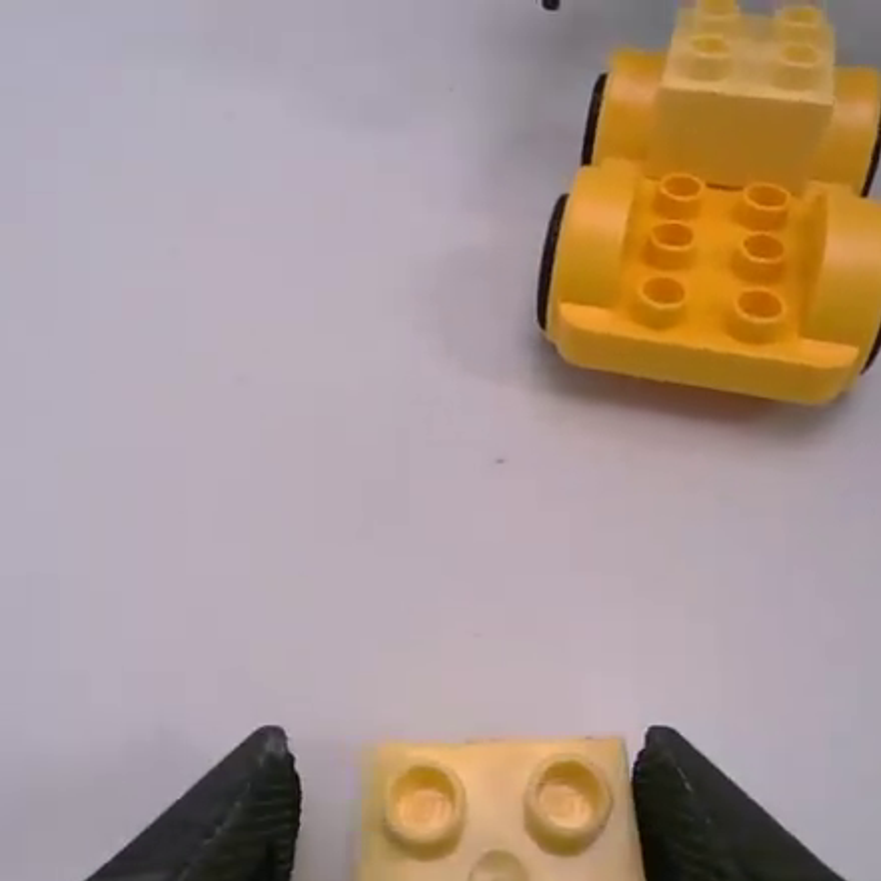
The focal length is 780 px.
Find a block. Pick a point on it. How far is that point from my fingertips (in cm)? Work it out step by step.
Where the fingertips would meet: pixel (462, 770), depth ≈ 9.5 cm
Block: pixel (502, 850), depth ≈ 8.4 cm
Ahead = object depth - fingertip depth = 8.4 - 9.5 = -1.1 cm
Right of the fingertips ≈ 0.4 cm
Down from the fingertips ≈ 0.5 cm
Distance = √(ahead² + right² + down²) = √((-1.1)² + 0.4² + 0.5²) = 1.3 cm
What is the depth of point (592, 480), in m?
0.141
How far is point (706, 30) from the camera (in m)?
0.154
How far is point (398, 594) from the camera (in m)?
0.129
